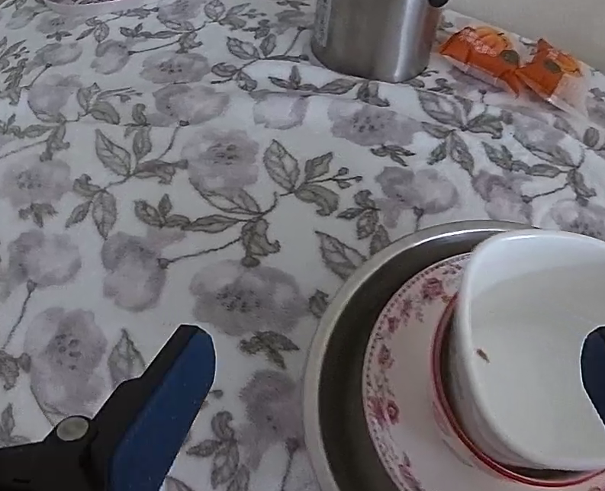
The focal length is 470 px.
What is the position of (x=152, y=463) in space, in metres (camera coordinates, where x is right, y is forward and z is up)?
(-0.032, 0.085, -0.044)

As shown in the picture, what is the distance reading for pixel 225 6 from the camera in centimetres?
50.7

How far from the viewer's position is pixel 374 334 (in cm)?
23.6

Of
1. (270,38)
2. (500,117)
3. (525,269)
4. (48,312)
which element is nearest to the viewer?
(525,269)

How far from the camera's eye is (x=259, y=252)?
1.078 feet

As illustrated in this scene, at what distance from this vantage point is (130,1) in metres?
0.496

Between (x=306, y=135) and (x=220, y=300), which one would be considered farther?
(x=306, y=135)

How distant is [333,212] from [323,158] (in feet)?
0.176

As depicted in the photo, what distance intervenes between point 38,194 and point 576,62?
54.4 centimetres

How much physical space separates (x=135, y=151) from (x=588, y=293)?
13.65 inches

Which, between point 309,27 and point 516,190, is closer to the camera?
point 516,190

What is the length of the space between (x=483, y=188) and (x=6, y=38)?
0.590 metres

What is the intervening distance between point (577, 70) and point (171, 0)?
1.599ft

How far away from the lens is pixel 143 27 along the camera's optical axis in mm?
479

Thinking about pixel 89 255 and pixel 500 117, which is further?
pixel 500 117

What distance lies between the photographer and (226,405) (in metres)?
0.269

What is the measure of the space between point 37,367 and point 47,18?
0.455m

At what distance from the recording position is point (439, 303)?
26.8cm

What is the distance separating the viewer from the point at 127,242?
328 mm

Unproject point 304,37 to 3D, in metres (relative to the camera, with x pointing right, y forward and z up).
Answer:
(-0.004, 0.472, 0.223)

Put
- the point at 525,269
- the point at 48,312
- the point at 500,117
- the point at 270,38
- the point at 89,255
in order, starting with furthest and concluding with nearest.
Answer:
1. the point at 270,38
2. the point at 500,117
3. the point at 89,255
4. the point at 48,312
5. the point at 525,269

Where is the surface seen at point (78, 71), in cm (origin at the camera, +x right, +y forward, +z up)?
(-24.6, 43.3, 17.3)

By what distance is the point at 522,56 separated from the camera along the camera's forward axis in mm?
430
